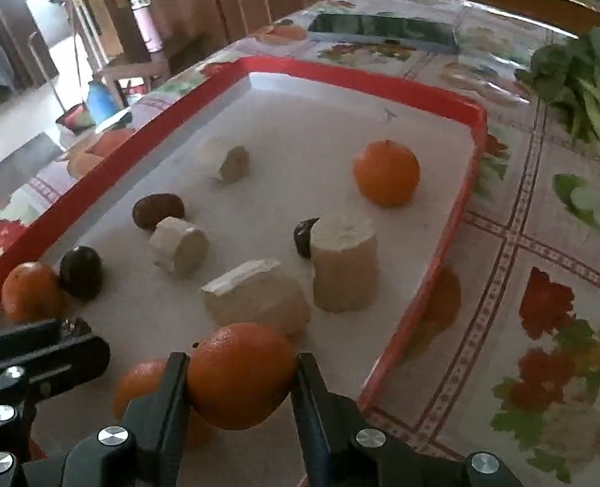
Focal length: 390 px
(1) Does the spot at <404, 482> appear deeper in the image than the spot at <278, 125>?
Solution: No.
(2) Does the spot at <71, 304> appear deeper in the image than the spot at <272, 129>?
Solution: No.
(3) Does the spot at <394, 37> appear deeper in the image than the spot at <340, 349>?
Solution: Yes.
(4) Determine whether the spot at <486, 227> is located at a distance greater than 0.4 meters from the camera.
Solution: No.
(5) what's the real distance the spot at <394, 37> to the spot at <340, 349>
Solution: 0.333 meters.
